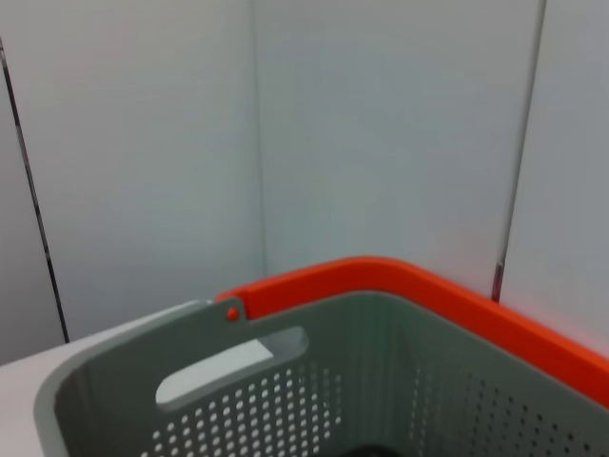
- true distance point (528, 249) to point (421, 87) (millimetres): 152
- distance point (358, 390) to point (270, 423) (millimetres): 75
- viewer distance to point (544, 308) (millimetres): 392
